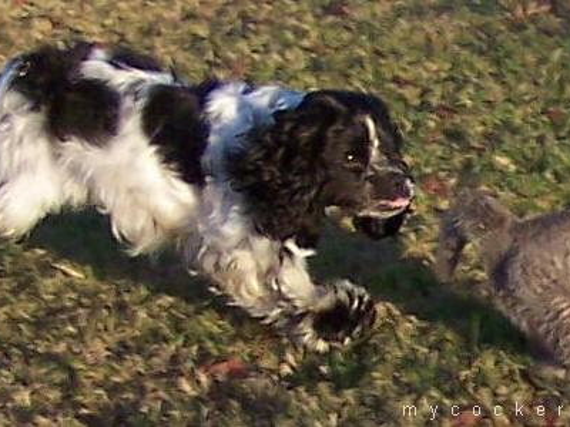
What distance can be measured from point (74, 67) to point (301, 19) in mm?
2973

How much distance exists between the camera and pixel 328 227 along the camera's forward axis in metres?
5.29

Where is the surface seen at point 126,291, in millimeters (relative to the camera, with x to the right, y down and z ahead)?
(-587, 287, 5015)

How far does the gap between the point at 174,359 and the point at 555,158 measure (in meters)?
2.08

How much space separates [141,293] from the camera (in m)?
4.99

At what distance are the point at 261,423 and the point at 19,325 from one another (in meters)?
1.09

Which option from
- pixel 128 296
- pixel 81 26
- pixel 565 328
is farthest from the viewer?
pixel 81 26

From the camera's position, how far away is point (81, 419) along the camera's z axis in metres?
4.34

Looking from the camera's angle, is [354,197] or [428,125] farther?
[428,125]

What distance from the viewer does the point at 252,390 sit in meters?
4.40

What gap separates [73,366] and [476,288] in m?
1.45

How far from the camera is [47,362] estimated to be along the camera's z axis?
15.2 ft

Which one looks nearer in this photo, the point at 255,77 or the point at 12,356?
the point at 12,356

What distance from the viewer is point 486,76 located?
21.8 feet

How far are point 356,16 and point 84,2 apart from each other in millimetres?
1551

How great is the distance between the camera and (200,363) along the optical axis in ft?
15.1

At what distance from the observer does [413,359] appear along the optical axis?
4.52 metres

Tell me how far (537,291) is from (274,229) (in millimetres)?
884

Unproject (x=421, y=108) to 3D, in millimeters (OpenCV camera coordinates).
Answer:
(643, -495, 6349)

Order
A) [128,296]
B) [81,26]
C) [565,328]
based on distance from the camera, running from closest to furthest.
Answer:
[565,328], [128,296], [81,26]

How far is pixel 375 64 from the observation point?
681cm

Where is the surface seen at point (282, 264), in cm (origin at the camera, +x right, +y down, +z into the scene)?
(-1, 17, 451)

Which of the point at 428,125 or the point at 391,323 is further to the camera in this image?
the point at 428,125
